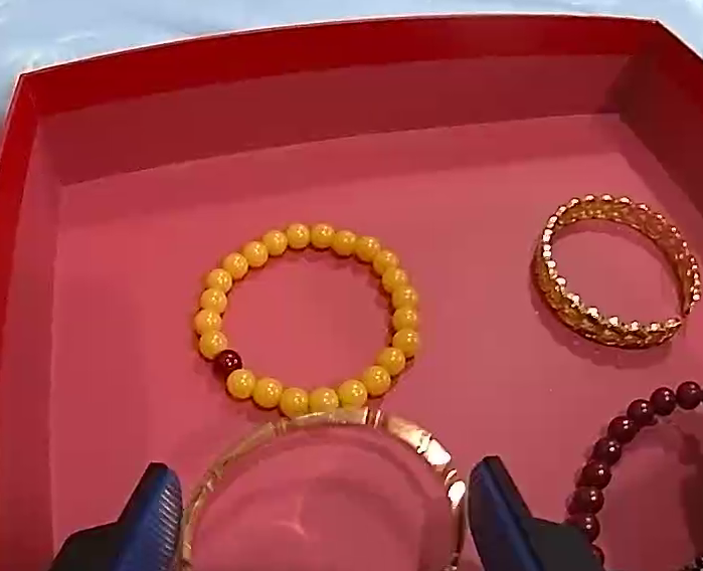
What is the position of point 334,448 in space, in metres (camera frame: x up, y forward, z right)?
(-0.040, 0.148, -0.004)

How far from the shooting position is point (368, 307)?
17.5 centimetres

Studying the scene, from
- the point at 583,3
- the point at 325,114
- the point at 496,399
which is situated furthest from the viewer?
the point at 583,3

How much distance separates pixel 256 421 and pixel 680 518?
0.114m

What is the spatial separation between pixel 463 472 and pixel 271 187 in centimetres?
11.3

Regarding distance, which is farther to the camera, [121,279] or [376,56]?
[376,56]

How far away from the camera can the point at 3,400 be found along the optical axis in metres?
0.119

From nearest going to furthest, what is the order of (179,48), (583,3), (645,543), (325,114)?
(645,543) → (179,48) → (325,114) → (583,3)

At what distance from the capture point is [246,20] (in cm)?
21.7

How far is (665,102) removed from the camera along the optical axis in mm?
225

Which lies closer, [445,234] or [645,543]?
[645,543]

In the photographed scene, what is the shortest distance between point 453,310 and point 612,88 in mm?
132

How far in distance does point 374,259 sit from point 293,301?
2.7 centimetres

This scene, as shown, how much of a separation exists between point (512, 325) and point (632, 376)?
39mm

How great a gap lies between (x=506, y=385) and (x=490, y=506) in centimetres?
6.1

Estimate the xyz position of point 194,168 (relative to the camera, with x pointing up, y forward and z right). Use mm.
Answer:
(41, 209, -55)

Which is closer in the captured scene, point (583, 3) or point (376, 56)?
point (376, 56)

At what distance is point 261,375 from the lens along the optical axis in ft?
0.523

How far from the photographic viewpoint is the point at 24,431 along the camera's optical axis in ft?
0.418

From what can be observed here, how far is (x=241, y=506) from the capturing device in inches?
5.39

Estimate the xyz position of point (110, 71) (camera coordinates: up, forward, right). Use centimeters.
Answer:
(7.0, 18.0, -7.7)

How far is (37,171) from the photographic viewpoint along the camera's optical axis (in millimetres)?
176

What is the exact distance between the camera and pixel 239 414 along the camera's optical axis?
15.2 centimetres
